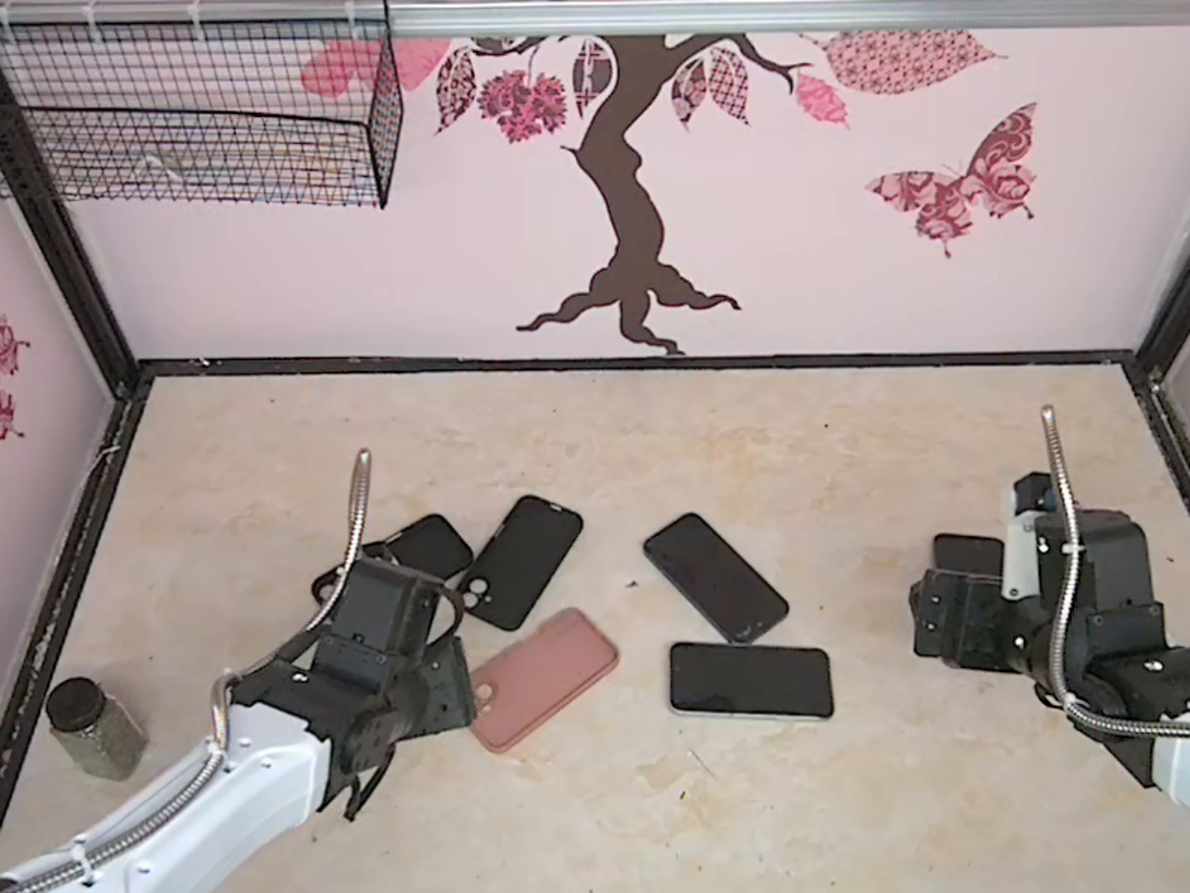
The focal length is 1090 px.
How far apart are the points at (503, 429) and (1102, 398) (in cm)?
67.0
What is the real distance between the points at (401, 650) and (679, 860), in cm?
33.1
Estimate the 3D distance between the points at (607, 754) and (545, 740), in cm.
5.5
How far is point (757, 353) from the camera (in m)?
1.266
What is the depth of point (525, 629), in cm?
101.8
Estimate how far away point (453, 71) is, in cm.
102.1
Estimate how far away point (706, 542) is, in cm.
107.6
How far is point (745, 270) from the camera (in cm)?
121.2
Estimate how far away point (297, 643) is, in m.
0.695
